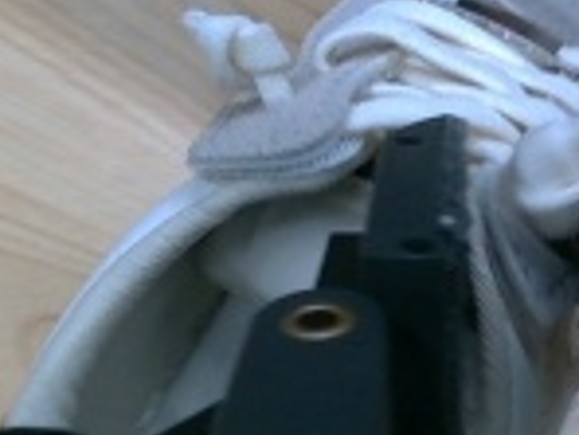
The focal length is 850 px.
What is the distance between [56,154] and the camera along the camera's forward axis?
18.8cm

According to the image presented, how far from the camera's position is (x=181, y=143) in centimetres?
18.7

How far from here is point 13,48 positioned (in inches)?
8.01

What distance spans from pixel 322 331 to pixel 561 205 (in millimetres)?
36

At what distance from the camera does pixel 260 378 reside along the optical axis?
0.223 ft

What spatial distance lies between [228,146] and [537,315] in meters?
0.041

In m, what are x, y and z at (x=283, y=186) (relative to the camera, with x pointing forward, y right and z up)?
(0.103, 0.000, 0.004)

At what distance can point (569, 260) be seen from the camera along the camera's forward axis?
98mm

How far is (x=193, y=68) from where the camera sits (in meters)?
0.197

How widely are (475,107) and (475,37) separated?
12mm

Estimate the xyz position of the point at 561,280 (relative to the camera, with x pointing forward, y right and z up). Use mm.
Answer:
(97, 32, -8)

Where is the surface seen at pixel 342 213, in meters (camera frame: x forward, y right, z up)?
(0.107, 0.007, 0.001)

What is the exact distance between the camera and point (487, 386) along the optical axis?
3.70 inches

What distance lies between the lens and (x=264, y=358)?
2.77 inches

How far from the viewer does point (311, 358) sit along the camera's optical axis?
70mm
